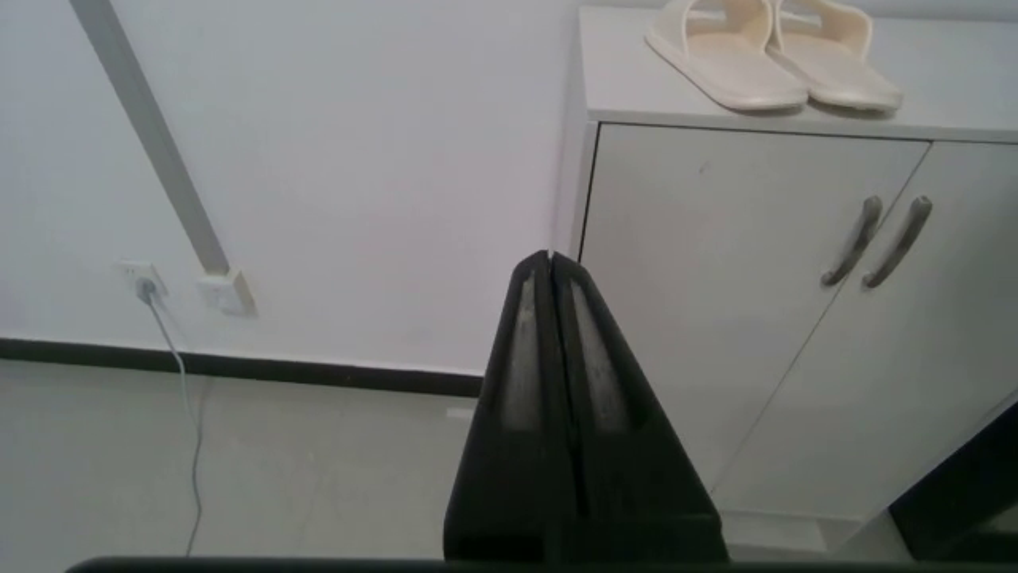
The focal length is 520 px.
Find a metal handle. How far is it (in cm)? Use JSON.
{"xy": [920, 209], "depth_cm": 34.9}
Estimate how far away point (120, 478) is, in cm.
83.2
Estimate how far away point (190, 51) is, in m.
0.55
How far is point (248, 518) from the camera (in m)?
0.79
